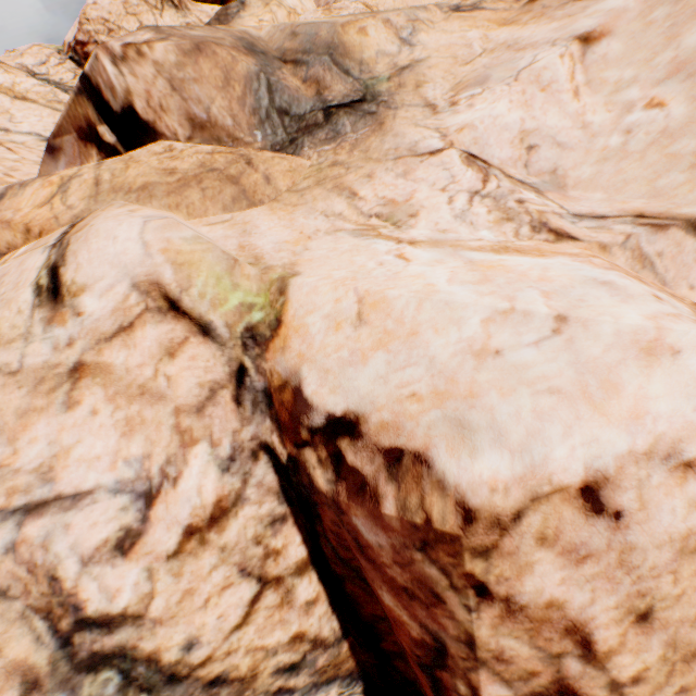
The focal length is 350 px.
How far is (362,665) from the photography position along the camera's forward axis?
584cm

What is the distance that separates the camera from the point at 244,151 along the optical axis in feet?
28.4

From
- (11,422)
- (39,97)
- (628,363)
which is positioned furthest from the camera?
(39,97)

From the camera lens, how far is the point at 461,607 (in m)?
3.33

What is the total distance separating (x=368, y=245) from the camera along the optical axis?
5902mm

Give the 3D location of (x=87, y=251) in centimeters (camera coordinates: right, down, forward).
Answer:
(-394, -146, 527)

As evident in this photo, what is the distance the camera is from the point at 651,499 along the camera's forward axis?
2.93 meters

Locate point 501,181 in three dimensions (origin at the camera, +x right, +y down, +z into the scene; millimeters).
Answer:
(2734, -2966, 6184)

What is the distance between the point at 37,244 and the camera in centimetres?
689

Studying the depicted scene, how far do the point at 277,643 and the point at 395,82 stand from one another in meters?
12.3

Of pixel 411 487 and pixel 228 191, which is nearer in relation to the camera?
pixel 411 487

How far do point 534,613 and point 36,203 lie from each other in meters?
11.2

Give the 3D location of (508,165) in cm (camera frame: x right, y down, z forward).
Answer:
(315, -358, 684)

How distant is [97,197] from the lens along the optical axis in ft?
25.4

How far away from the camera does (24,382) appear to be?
462cm

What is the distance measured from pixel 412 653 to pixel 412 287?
14.5 ft

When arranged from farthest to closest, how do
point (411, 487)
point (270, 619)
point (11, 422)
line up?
point (270, 619) → point (11, 422) → point (411, 487)

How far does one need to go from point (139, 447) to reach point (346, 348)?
10.2 feet

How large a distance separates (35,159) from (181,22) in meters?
10.9

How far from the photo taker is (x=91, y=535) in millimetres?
4336

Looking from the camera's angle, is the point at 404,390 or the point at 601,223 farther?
the point at 601,223

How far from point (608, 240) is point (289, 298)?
15.0ft

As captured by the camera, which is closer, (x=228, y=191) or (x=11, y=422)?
(x=11, y=422)
